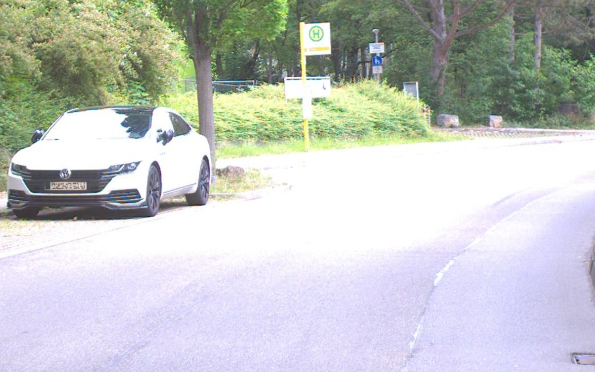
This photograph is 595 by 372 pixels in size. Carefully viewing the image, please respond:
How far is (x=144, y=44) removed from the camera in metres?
37.3

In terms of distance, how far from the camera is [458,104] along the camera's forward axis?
76.4 metres

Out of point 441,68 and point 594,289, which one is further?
point 441,68

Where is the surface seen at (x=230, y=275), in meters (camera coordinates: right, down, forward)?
(-0.59, 0.78, 16.93)

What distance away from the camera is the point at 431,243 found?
2095 cm

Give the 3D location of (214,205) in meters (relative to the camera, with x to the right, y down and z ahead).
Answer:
(-1.17, 0.27, 26.89)

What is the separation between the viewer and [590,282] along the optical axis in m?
16.5

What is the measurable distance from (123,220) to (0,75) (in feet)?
26.7

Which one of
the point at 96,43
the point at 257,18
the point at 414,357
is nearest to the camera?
the point at 414,357

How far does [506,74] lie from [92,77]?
44.5 metres

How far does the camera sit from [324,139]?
50.6 metres

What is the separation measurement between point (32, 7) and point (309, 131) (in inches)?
728

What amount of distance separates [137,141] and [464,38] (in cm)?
5259

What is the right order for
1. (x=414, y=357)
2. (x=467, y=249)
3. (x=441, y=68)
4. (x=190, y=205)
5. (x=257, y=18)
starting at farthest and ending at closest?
(x=441, y=68)
(x=257, y=18)
(x=190, y=205)
(x=467, y=249)
(x=414, y=357)

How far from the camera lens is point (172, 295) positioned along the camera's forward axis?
593 inches

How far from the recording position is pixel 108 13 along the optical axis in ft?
113

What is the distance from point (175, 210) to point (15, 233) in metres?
4.18

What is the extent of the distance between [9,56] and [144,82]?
24.1ft

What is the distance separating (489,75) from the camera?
257ft

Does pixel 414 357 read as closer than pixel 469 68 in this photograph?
Yes

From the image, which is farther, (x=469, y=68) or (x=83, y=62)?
(x=469, y=68)

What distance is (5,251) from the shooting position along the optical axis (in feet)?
61.7

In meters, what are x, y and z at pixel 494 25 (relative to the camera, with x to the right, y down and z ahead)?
(7.84, -6.31, 75.95)
